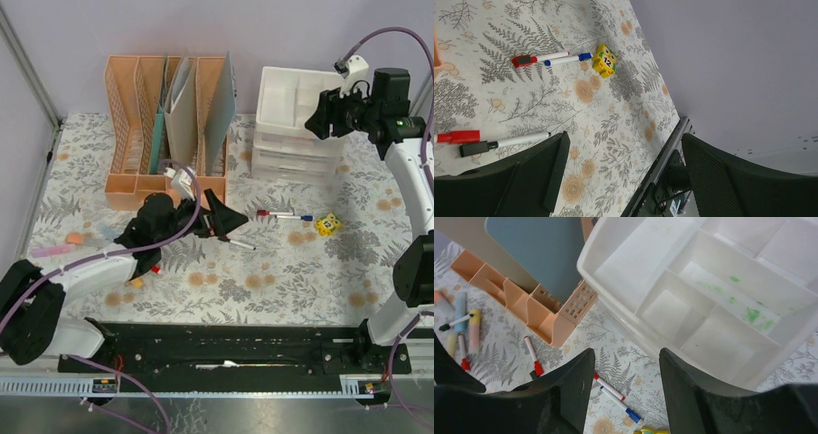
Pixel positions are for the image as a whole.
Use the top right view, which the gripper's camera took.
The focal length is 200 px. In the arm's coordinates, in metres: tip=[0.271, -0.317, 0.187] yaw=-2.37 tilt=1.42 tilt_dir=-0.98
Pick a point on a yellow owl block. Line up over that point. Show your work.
Yellow owl block: at (604, 58)
Spot straight below the gripper: (519, 162)
Offset right in the picture ≈ 0.113 m
Offset up in the picture ≈ 0.236 m
Picture right, in the arm's axes = (cos(yaw), sin(yaw)) = (cos(-2.37), sin(-2.37)) = (-0.717, -0.697)
Picture up, in the arm's axes = (-sin(yaw), cos(yaw)) = (0.697, -0.717)
Move = offset right × picture right + offset up × picture up = 0.113 × (-0.717, -0.697) + 0.236 × (0.697, -0.717) = (0.083, -0.248) m
Goal = tip + move = (0.271, -0.317) + (0.083, -0.248) = (0.354, -0.565) m
Length of the move = √(0.083² + (-0.248)²) = 0.262 m
Lined up before the move (within 0.02 m)? 0.262 ≥ 0.02, so no
